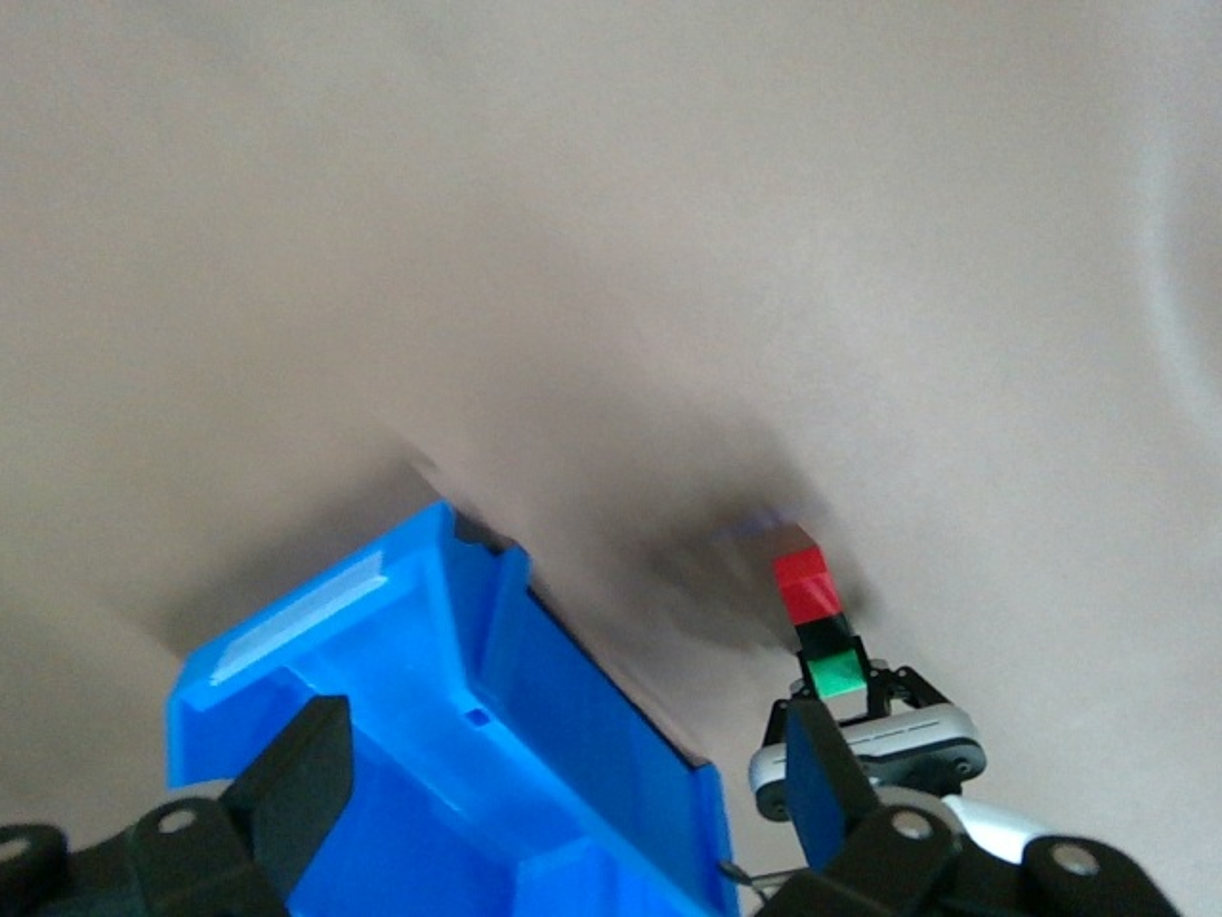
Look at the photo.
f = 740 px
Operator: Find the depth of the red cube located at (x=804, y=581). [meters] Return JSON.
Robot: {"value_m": 0.468}
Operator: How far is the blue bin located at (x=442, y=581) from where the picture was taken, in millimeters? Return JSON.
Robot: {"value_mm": 399}
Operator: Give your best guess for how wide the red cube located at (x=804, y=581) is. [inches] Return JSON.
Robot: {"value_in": 1.3}
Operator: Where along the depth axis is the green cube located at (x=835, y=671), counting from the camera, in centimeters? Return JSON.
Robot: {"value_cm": 46.1}
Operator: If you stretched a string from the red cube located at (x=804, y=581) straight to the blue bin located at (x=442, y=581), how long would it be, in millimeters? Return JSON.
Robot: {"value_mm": 224}
